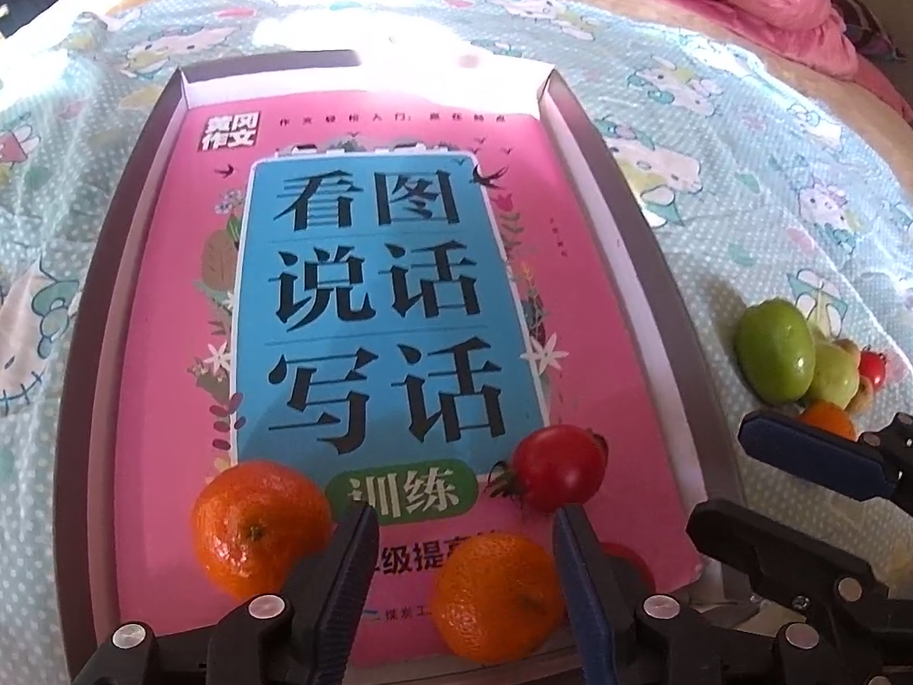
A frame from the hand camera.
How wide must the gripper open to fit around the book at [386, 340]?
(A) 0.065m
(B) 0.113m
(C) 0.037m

(B)

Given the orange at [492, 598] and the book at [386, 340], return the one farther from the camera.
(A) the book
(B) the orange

(A)

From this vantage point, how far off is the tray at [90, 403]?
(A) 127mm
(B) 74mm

(A)

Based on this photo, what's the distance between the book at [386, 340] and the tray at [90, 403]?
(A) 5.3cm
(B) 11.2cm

(B)

